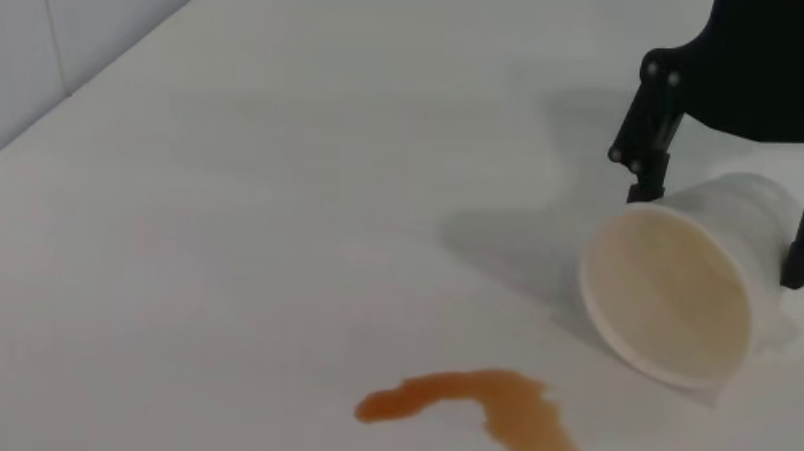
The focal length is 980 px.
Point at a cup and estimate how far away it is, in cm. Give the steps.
Position in the image: (679, 279)
Endpoints: (591, 320), (780, 264)
Span in pixels = √((780 − 591)² + (320 − 264)²) = 197 px
True span ≈ 7.8 cm
Depth = focal length × true span / span in pixels = 980 × 7.8 / 197 = 38.8 cm
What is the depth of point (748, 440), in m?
0.372
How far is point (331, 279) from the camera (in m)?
0.468
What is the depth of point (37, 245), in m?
0.503
